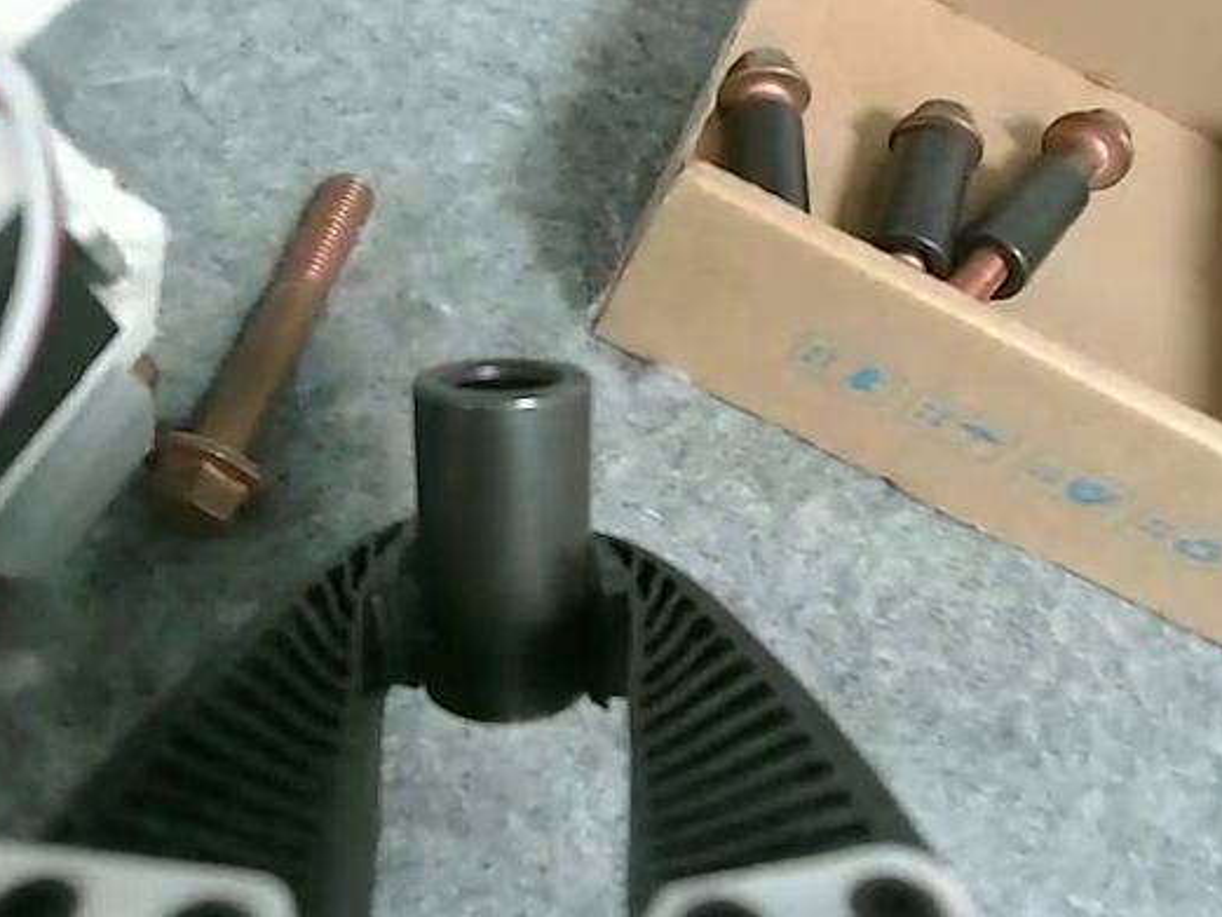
- the black cylindrical sleeve maximum length: 1.6 inches
- the black cylindrical sleeve breadth: 0.8 inches
